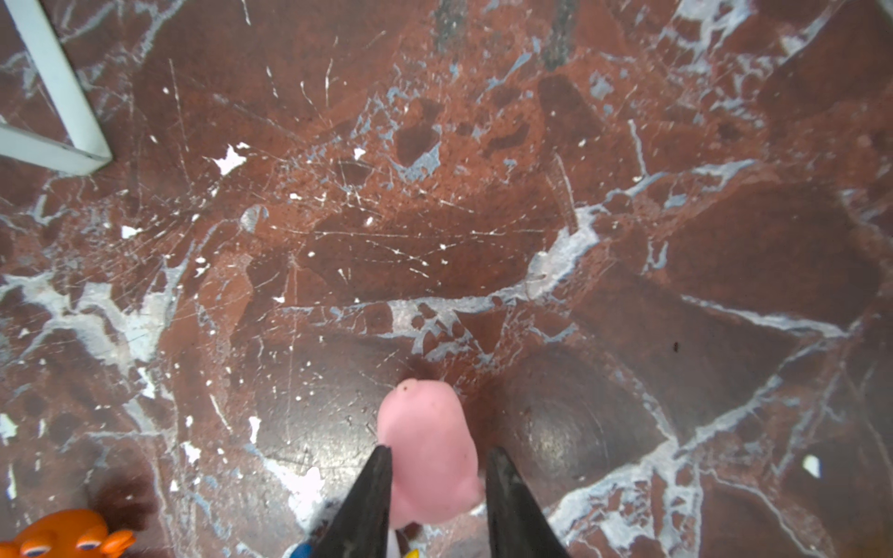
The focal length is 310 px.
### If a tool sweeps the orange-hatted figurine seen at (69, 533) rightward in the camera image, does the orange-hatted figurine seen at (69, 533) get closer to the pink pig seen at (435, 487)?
yes

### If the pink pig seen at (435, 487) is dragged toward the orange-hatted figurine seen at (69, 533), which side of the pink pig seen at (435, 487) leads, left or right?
left

